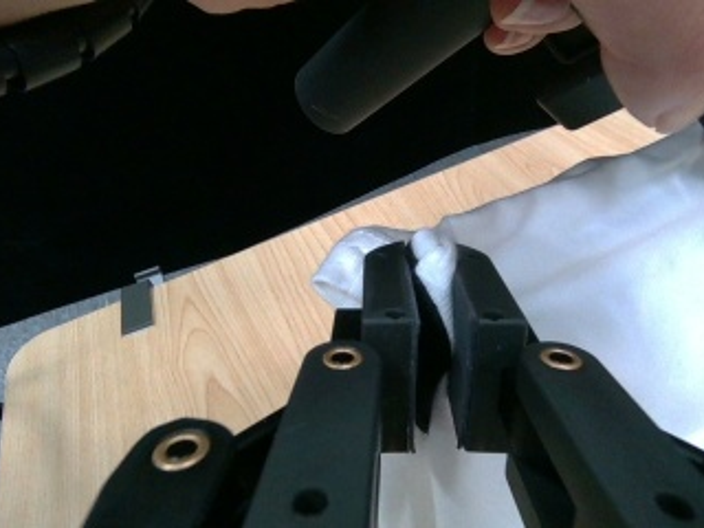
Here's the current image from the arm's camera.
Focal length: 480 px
**depth of the cloth seen at 634,287
1. 2.4 inches
2. 4.2 inches**
2

**In terms of depth, which comes first from the camera: the point at 289,157 or the point at 42,394?
1. the point at 42,394
2. the point at 289,157**
1

**Compute the depth of the point at 194,243 in camera coordinates.
1. 41.0 inches
2. 172.7 inches
3. 84.1 inches**
1

**Please report the distance between the lens and the point at 526,480.
1. 2.7 inches
2. 4.9 inches**
1

**Along the viewing direction, how far away is the point at 291,291?
1. 18.8 inches
2. 13.0 inches**
2

**Is the point at 529,388 in excess of 1.2 inches from the lens?
1. No
2. Yes**
2

**Compute the depth of the point at 201,309 in camera coordinates.
1. 25.0 inches
2. 47.8 inches
3. 6.8 inches
4. 13.0 inches**
4

**distance from the point at 291,291 to the cloth seen at 634,287?
1. 5.1 inches
2. 18.8 inches
3. 36.2 inches
4. 9.8 inches**
4

